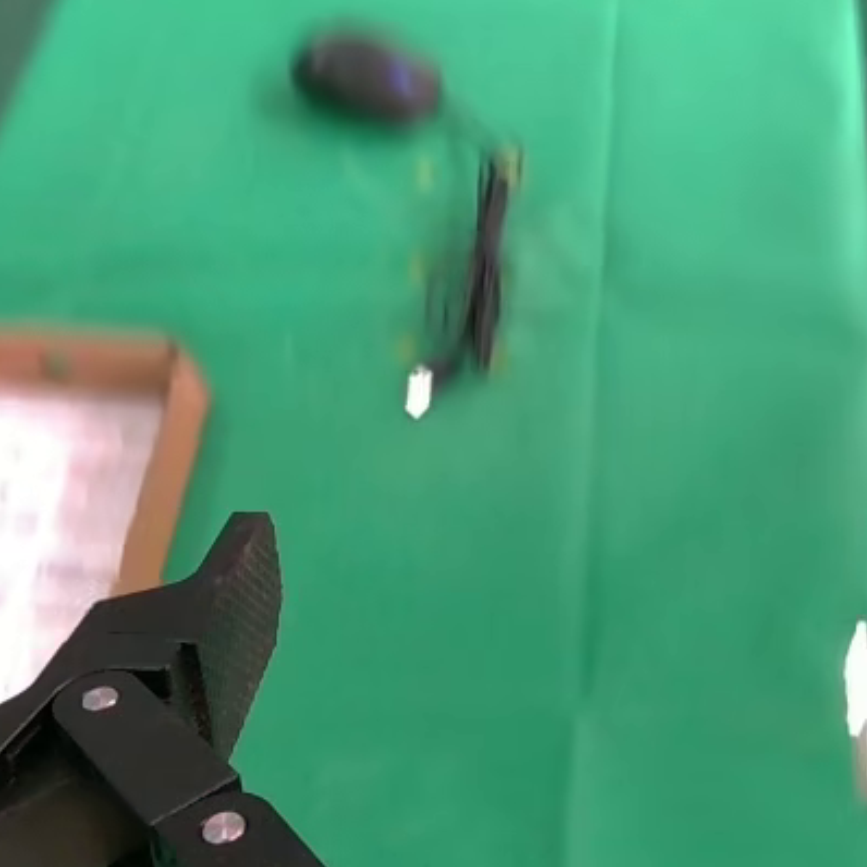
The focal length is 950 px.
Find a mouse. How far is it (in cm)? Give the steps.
Location: (364, 75)
Opposite edges: (352, 117), (384, 40)
Size in pixels = sqrt((384 - 352)^2 + (117 - 40)^2) = 83 px
Real size: about 5.1 cm
Distance = focal length * real size / size in pixels = 950 * 5.1 / 83 = 58.4 cm
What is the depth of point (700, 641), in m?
0.45
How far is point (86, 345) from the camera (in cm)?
50.9
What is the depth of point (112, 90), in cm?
62.7
